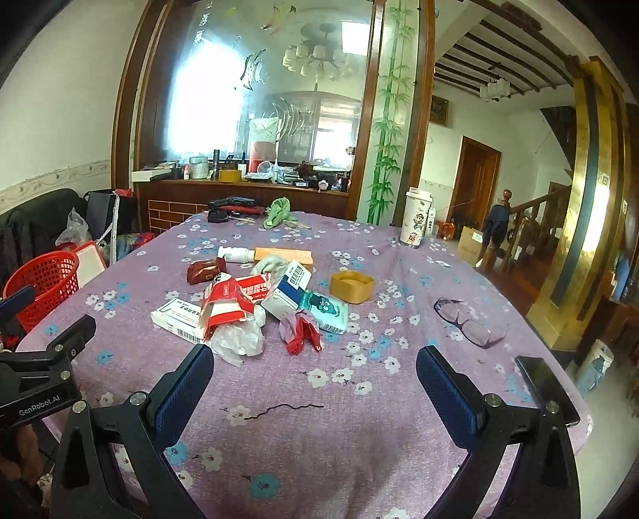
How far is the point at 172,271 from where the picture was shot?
404mm

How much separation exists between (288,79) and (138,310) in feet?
3.914

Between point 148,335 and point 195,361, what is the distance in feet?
0.775

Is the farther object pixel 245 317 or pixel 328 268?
pixel 328 268

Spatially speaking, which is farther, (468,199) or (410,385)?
(468,199)

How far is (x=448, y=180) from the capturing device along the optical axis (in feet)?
12.699

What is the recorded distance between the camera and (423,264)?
591 millimetres

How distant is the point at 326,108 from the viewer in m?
0.978

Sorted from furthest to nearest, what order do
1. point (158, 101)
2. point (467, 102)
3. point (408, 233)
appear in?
point (467, 102) → point (158, 101) → point (408, 233)

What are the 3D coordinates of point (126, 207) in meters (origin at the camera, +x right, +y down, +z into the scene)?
(-1.043, -0.378, 1.022)

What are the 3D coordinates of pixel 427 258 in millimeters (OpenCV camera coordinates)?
(319, -50, 647)

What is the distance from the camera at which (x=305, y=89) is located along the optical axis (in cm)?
93.4

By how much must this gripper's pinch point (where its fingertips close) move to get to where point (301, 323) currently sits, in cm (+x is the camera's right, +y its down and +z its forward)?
(-1.6, 1.6, 13.1)

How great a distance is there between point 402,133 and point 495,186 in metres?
4.351

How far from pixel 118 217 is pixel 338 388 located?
1.270 m

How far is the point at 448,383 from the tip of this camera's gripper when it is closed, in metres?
0.073

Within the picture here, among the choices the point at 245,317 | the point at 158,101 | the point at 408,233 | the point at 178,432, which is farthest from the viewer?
the point at 158,101

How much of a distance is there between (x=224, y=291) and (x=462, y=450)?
31.0 centimetres

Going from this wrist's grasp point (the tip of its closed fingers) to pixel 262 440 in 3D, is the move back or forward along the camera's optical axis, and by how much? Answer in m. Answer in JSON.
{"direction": "forward", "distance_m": 0.039}

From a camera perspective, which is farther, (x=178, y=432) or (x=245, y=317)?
(x=245, y=317)

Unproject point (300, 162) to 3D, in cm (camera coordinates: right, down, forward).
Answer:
(-6.9, -55.0, 109.8)

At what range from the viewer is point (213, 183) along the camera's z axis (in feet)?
3.229

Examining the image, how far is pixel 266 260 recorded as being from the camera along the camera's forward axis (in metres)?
0.370

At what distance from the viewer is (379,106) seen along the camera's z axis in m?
0.931

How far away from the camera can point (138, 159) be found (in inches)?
40.20

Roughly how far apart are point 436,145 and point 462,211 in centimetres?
135.8

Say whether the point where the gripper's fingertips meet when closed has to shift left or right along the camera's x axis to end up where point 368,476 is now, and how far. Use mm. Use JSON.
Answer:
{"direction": "right", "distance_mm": 42}
